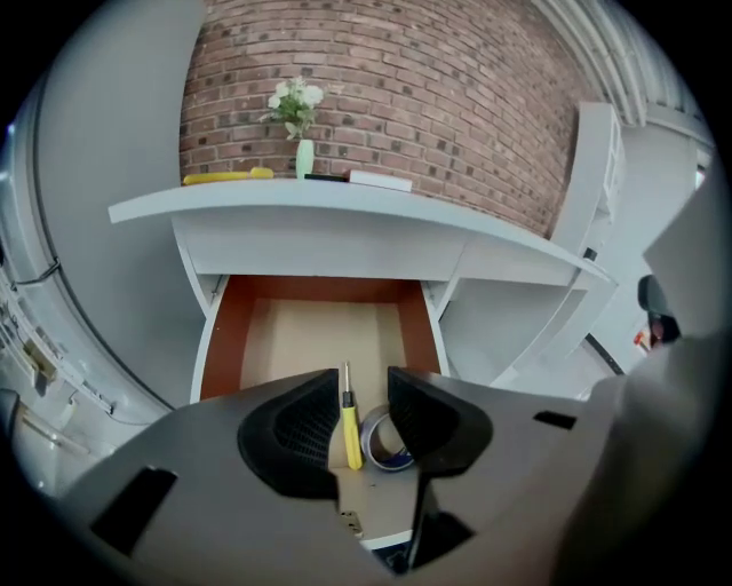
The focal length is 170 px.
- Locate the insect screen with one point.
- I can't spot any insect screen.
- Does this frame include the tape roll? True or false?
- True.
- please estimate depth for the point at (302, 372)
Reply in plain English.
- 238 mm or so.
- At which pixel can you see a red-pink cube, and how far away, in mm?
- I don't see the red-pink cube anywhere in the frame.
- Can you see the green vase? True or false?
- True.
- Estimate the distance from the camera to the drawer floor. Reply in plain English.
- I'd estimate 276 mm.
